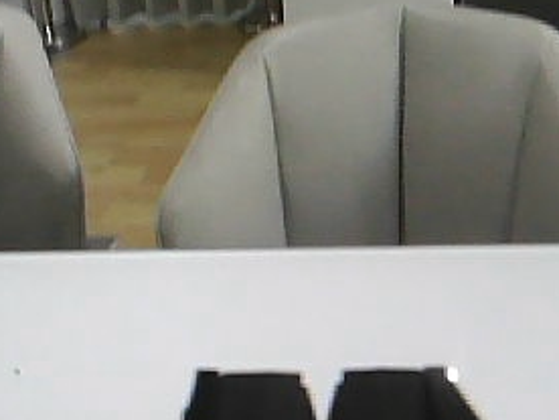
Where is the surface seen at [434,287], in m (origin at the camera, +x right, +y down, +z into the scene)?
(0.132, 0.066, 0.851)

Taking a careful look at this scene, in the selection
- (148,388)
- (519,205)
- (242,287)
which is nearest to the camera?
(148,388)

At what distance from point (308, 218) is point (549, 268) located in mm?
294

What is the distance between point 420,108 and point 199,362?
409mm

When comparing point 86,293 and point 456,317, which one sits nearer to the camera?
point 456,317

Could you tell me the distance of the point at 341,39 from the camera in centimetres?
106.0

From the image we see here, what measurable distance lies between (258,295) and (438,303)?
154 mm

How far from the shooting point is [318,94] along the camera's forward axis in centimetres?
105.3

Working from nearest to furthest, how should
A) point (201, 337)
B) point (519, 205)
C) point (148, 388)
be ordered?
point (148, 388)
point (201, 337)
point (519, 205)

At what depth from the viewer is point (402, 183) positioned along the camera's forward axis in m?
1.07

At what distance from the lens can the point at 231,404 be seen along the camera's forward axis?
110 millimetres

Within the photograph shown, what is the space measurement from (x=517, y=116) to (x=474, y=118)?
4.3cm

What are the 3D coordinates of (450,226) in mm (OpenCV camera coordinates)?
(181, 17, 1052)

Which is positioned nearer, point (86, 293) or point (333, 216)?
point (86, 293)

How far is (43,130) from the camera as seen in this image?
1.14 metres

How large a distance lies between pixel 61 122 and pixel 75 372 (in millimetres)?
437

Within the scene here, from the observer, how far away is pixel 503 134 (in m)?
1.01

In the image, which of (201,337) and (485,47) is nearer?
(201,337)

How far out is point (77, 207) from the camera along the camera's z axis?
1.13 metres

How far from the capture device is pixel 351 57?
41.52 inches

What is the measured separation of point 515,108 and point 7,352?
0.54m

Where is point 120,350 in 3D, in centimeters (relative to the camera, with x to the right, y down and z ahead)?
(-12.6, 11.1, 80.2)

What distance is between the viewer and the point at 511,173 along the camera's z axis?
3.317 ft
